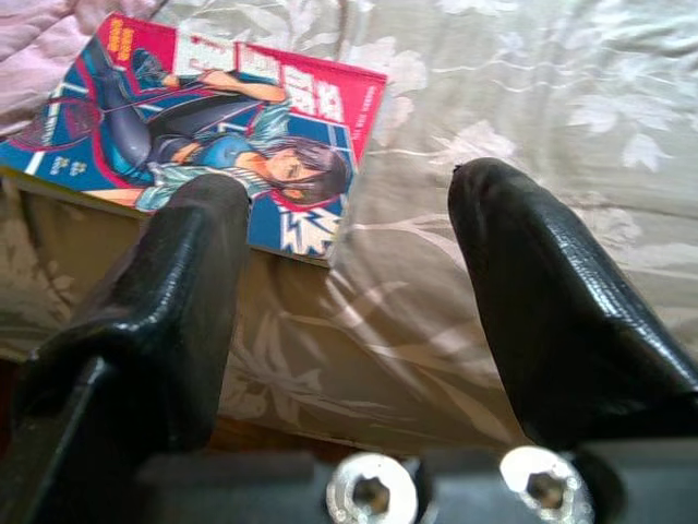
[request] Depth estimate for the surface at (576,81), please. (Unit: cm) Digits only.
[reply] 31
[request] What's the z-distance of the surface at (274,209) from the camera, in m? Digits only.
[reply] 0.26
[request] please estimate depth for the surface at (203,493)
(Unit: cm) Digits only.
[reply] 5
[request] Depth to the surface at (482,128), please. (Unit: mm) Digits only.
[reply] 291
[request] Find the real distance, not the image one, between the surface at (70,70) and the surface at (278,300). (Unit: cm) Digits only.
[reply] 21
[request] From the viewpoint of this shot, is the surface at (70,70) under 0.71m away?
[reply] yes
